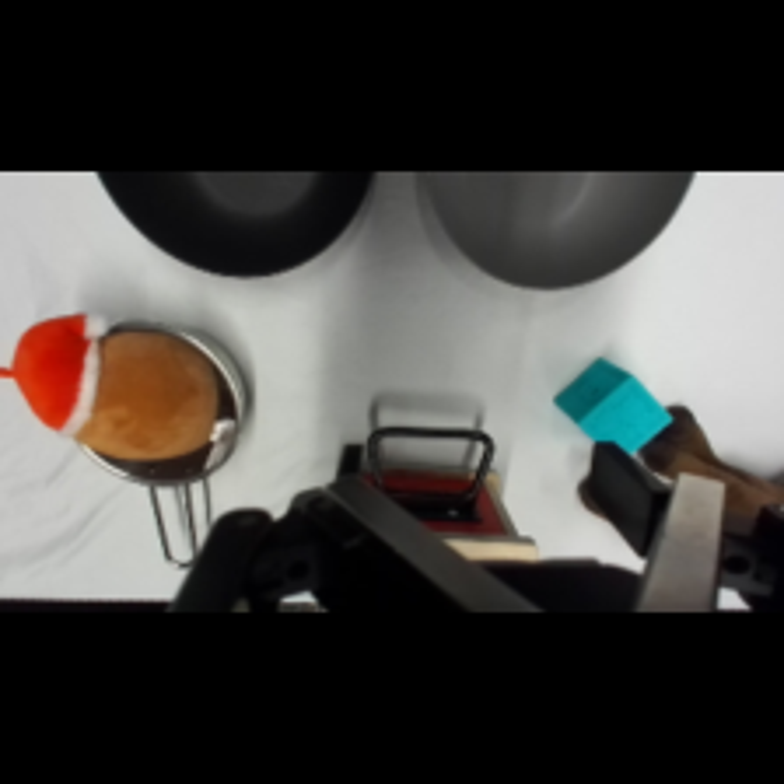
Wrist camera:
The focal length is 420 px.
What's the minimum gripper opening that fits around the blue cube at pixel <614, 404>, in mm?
About 53 mm.
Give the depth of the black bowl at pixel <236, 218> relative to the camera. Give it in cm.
Looks like 32.0 cm.
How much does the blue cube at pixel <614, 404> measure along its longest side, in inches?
3.1 in.
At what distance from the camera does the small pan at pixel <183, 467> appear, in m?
0.346 m.
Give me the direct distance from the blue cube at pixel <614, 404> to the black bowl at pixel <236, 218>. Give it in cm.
That's roughly 32.5 cm.
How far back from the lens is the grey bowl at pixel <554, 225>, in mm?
The depth is 333 mm.
